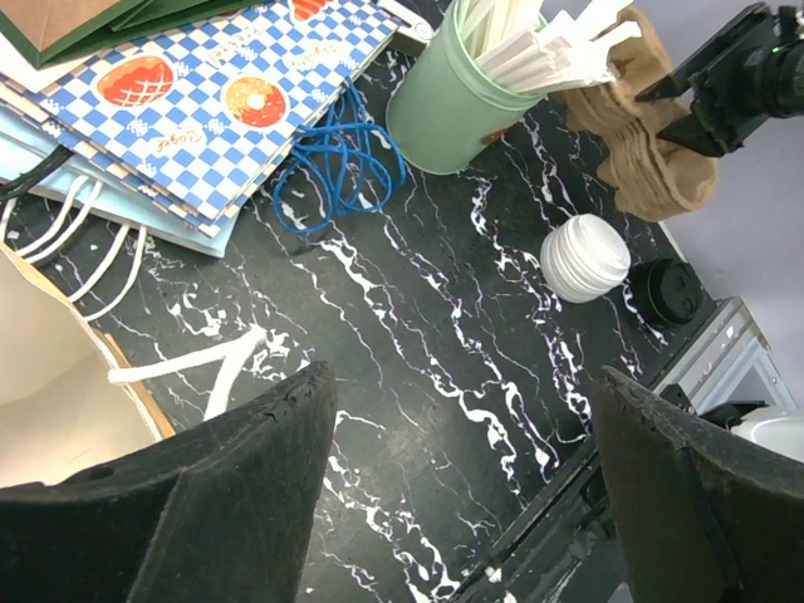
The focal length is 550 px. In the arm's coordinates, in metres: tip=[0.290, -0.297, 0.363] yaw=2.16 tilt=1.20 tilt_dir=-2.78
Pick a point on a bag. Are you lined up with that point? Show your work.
Bag: pixel (52, 413)
Where the gripper would land, going straight down: (255, 422)
Offset right in the picture ≈ -0.134 m
Offset up in the picture ≈ 0.002 m
Picture right, in the arm's axes = (cos(yaw), sin(yaw)) = (cos(2.16), sin(2.16)) = (-0.556, 0.831)
Picture up, in the arm's axes = (-sin(yaw), cos(yaw)) = (-0.831, -0.556)
Move = offset right · picture right + offset up · picture up = -0.134 · (-0.556, 0.831) + 0.002 · (-0.831, -0.556) = (0.073, -0.112) m
Goal = tip + move = (0.290, -0.297) + (0.073, -0.112) = (0.363, -0.409) m
Distance to move = √(0.073² + (-0.112)²) = 0.134 m
Lined up (within 0.02 m)? 0.134 ≥ 0.02, so no
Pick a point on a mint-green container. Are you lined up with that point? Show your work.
Mint-green container: pixel (451, 109)
Where the gripper would land, going straight down: (255, 422)
Offset right in the picture ≈ 0.121 m
Offset up in the picture ≈ 0.267 m
Picture right, in the arm's axes = (cos(yaw), sin(yaw)) = (cos(2.16), sin(2.16)) = (-0.556, 0.831)
Picture up, in the arm's axes = (-sin(yaw), cos(yaw)) = (-0.831, -0.556)
Move = offset right · picture right + offset up · picture up = 0.121 · (-0.556, 0.831) + 0.267 · (-0.831, -0.556) = (-0.289, -0.048) m
Goal = tip + move = (0.290, -0.297) + (-0.289, -0.048) = (0.001, -0.345) m
Distance to move = √((-0.289)² + (-0.048)²) = 0.293 m
Lined up (within 0.02 m)? 0.293 ≥ 0.02, so no
